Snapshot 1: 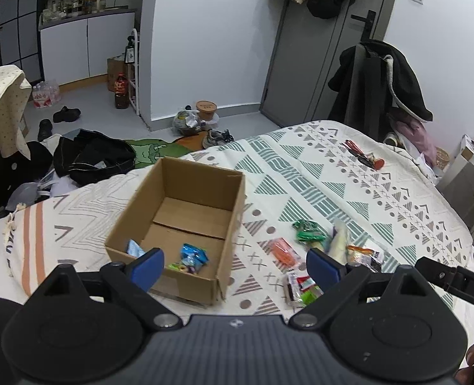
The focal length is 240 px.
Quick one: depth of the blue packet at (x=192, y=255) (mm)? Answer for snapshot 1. 333 millimetres
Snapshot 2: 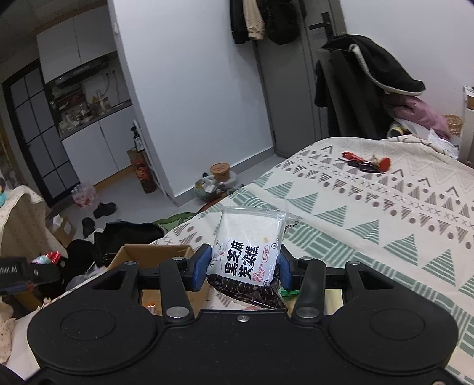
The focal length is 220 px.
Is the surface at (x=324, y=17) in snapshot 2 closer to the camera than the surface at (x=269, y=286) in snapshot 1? Nope
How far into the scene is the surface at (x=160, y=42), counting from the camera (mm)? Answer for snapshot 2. 1026 millimetres
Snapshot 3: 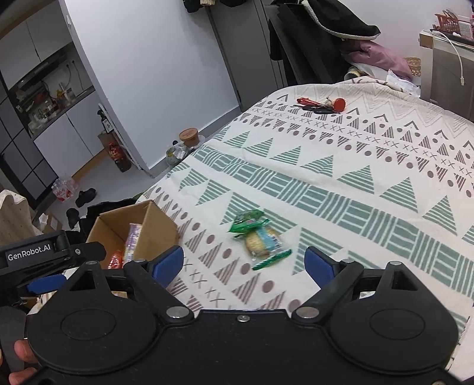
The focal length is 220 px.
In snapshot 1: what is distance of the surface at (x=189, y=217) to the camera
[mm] 426 millimetres
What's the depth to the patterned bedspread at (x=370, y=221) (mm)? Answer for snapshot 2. 376 millimetres
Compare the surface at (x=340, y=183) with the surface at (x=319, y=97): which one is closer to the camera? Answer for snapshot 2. The surface at (x=340, y=183)
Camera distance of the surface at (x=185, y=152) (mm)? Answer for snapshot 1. 1292 millimetres
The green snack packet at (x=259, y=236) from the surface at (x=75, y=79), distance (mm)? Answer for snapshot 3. 2994 millimetres
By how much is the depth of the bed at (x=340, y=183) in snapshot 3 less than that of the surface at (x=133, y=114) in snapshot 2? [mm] 1765 millimetres
